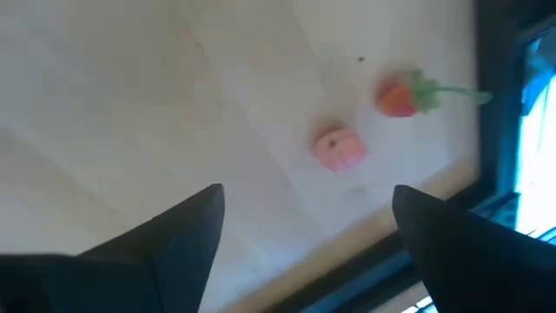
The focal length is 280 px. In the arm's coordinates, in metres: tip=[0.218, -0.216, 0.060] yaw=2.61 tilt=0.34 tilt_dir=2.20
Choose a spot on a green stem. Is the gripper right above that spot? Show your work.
Green stem: at (425, 91)
Spot straight below the gripper: (260, 134)
Error right in the image ~ 0.103 m
Error up in the image ~ 0.021 m
Image right, in the arm's axes = (cos(yaw), sin(yaw)) = (cos(2.61), sin(2.61)) = (-0.862, 0.507)
Image up, in the arm's axes = (-sin(yaw), cos(yaw)) = (-0.507, -0.862)
Move = error right * image right + error up * image up = 0.103 * (-0.862, 0.507) + 0.021 * (-0.507, -0.862) = (-0.099, 0.034) m
Target = tip + move = (0.218, -0.216) + (-0.099, 0.034) = (0.119, -0.182) m
Length of the move = sqrt((-0.099)**2 + 0.034**2) = 0.105 m
Lined up (within 0.02 m)? 0.105 >= 0.02, so no
